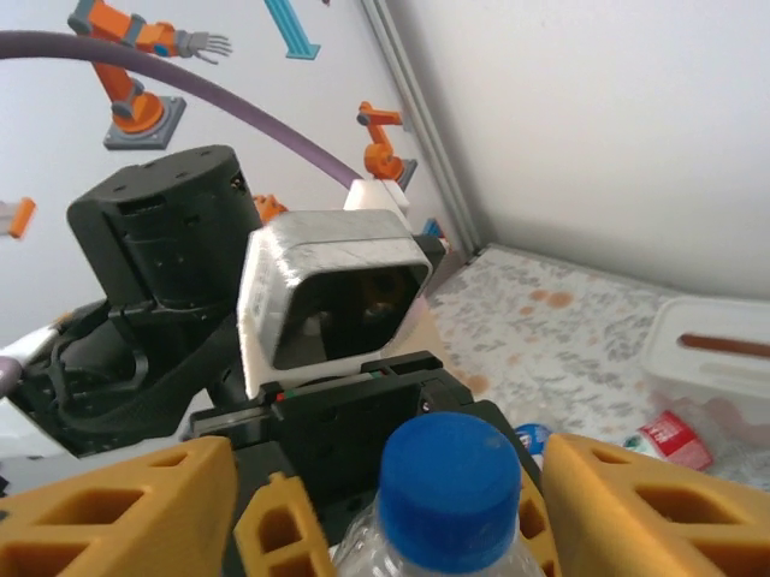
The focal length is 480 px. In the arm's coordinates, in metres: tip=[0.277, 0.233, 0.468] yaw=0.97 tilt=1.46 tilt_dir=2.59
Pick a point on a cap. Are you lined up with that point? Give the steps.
Cap: pixel (449, 479)
Where the gripper would land if it went straight down: (400, 477)
Gap right in the image ~ 0.009 m
Gap up in the image ~ -0.001 m
Image right, in the arm's axes = (cos(yaw), sin(yaw)) = (cos(0.97), sin(0.97)) = (0.565, 0.825)
Image up, in the arm's axes = (-sin(yaw), cos(yaw)) = (-0.825, 0.565)
Move = gap right * image right + gap up * image up = 0.009 * (0.565, 0.825) + (-0.001) * (-0.825, 0.565) = (0.006, 0.007) m
Goal = tip + move = (0.277, 0.233) + (0.006, 0.007) = (0.283, 0.240) m
Distance to move = sqrt(0.006**2 + 0.007**2) = 0.009 m
Lined up (within 0.02 m)? 0.009 < 0.02, so yes
